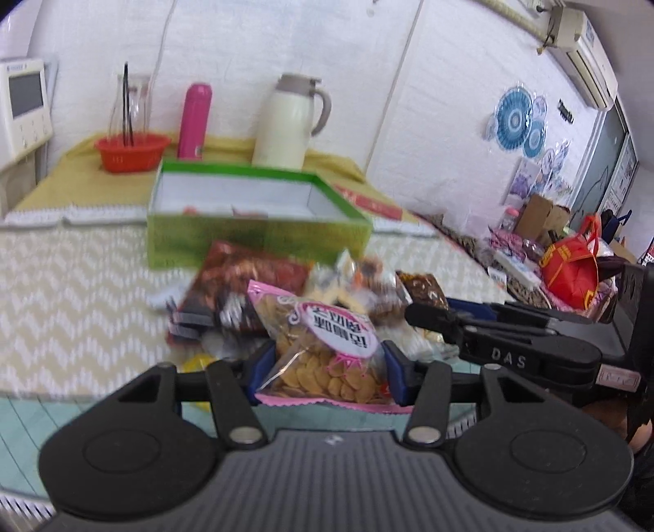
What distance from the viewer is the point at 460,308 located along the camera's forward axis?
244 mm

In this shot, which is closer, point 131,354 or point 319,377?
point 319,377

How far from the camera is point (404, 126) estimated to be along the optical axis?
0.909m

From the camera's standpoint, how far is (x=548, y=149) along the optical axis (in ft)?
4.298

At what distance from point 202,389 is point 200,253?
10.15 inches

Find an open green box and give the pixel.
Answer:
(254, 213)

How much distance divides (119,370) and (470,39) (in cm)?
127.4

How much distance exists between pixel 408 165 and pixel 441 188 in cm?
21.3

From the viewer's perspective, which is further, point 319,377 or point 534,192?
point 534,192

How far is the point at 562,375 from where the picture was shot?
0.394ft

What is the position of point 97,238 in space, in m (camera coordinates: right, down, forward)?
(-0.313, -0.044, 0.305)

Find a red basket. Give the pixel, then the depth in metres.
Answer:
(131,152), 0.469 metres

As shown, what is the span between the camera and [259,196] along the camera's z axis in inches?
20.50

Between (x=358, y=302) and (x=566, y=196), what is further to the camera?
(x=566, y=196)

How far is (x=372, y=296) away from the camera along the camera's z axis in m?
0.313

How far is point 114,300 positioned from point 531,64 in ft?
5.351

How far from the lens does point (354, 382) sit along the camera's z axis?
5.09 inches

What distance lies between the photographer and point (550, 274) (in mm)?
896

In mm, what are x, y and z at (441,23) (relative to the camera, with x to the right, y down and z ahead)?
(345, -826, 711)
